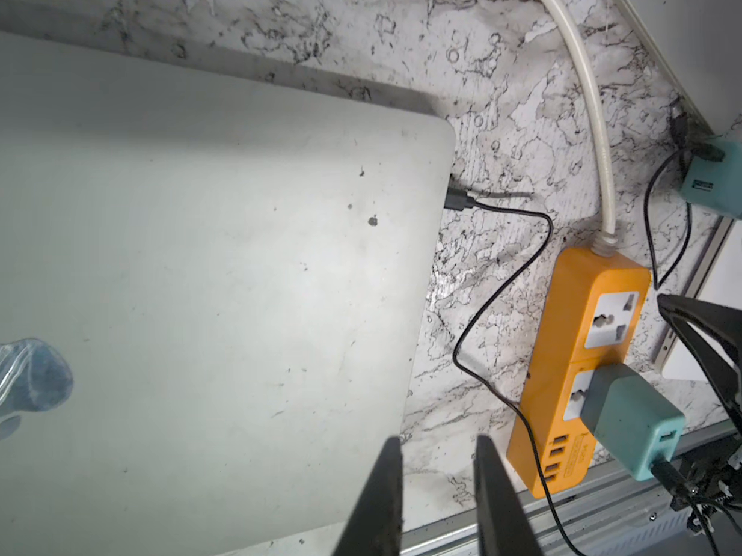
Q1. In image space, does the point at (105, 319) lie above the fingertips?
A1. yes

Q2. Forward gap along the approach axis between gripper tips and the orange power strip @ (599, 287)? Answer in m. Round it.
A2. 0.12 m

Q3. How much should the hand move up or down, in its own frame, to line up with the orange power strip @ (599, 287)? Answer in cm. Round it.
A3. 4 cm down

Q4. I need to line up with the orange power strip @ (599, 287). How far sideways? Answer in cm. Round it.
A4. 9 cm to the right

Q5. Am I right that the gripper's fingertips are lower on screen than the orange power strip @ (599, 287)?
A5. yes

